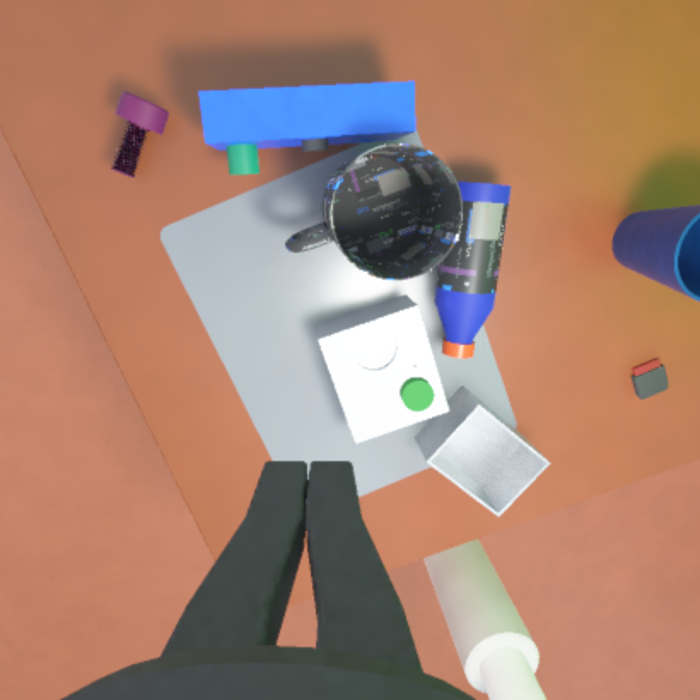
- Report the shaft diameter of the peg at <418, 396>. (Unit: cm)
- about 3.0 cm
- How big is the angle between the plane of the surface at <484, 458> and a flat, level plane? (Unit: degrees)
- about 0 deg
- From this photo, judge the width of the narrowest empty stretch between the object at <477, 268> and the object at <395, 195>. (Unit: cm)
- about 1.6 cm
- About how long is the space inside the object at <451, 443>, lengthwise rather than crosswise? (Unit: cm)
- about 9.5 cm
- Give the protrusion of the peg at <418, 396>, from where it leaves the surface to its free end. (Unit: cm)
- about 1.2 cm
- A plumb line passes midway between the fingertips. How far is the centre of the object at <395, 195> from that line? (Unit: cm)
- about 8.7 cm
